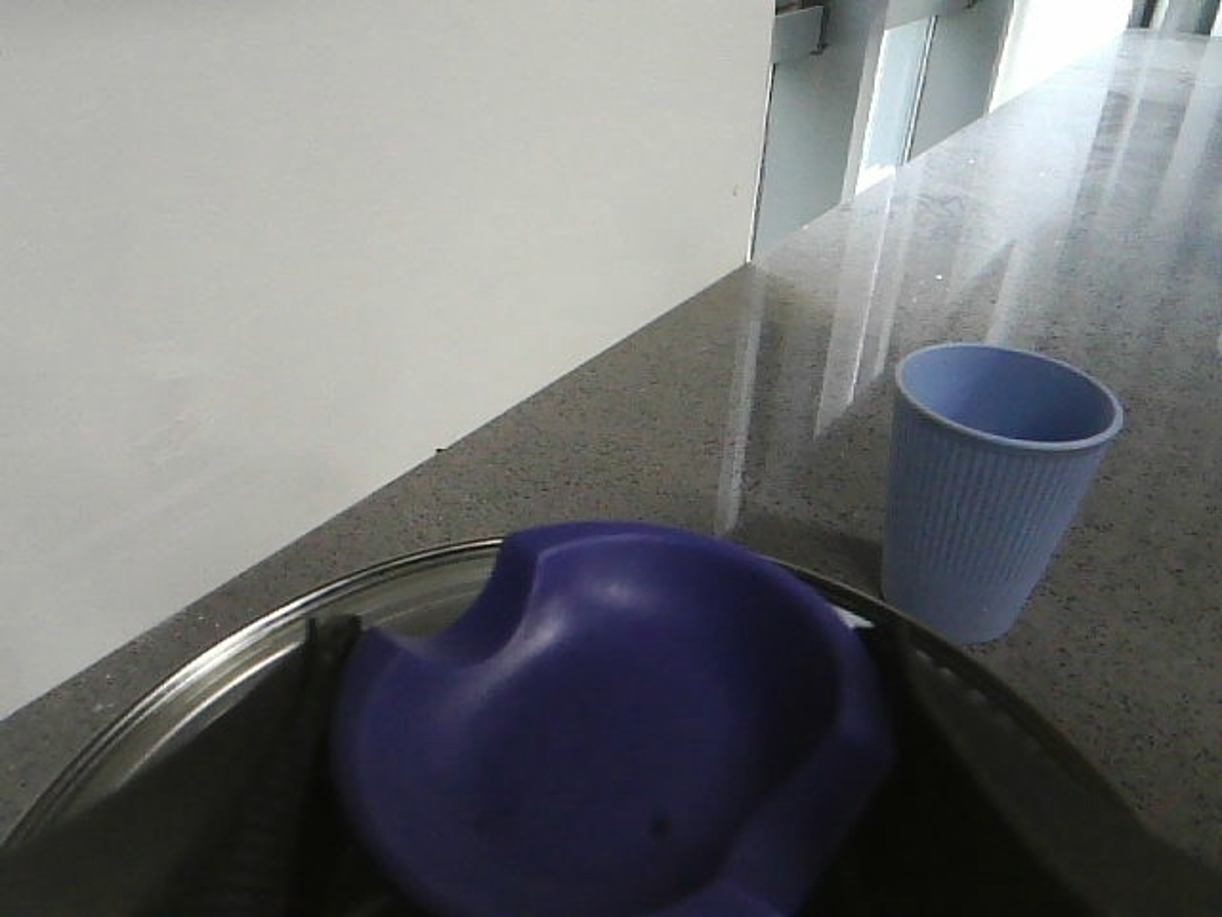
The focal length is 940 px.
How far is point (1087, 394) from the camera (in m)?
0.374
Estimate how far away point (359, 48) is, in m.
0.383
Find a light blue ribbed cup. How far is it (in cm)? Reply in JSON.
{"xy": [1007, 457], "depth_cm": 34.4}
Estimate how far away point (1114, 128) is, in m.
1.210
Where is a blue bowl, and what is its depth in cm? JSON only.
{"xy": [642, 734], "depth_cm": 9.7}
